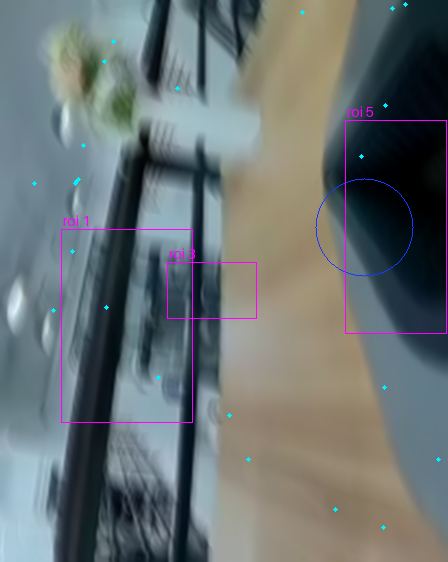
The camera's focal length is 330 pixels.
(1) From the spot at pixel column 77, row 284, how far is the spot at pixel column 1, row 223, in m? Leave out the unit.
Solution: 2.20
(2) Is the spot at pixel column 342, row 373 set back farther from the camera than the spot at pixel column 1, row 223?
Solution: No
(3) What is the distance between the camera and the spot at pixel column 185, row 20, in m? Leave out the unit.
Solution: 3.47
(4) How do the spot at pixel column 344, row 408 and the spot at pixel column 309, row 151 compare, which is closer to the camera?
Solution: spot at pixel column 344, row 408
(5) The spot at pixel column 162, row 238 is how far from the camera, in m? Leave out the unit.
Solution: 7.20
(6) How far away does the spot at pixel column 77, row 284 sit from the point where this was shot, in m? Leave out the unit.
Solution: 6.39
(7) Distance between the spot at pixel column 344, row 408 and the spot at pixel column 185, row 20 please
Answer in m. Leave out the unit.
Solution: 4.77
